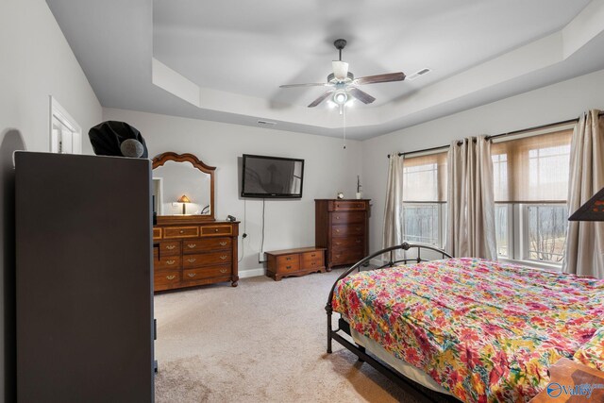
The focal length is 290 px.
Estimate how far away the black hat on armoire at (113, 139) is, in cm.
160.0
